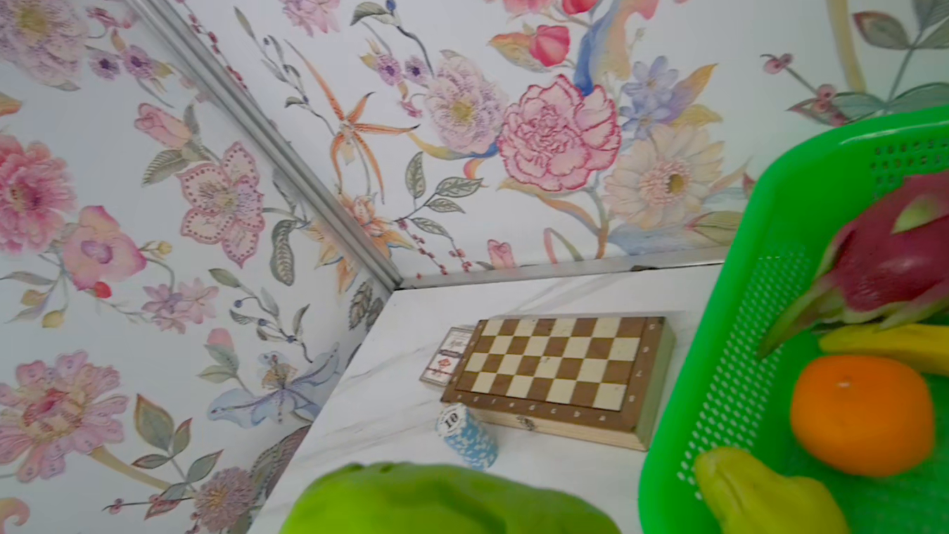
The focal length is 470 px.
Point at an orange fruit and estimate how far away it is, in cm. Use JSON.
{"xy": [862, 412], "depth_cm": 29.3}
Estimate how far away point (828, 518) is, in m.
0.269
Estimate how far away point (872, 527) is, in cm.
29.7
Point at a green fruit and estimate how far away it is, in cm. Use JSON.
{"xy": [781, 520], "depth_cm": 27.3}
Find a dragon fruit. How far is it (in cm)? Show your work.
Location: (918, 257)
Endpoints: (873, 203), (902, 324)
Span in pixels = √((902 - 873)² + (324 - 203)²) = 124 px
Actual span ≈ 8.4 cm
Depth = focal length × actual span / span in pixels = 470 × 8.4 / 124 = 31.8 cm
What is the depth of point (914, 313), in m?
0.310
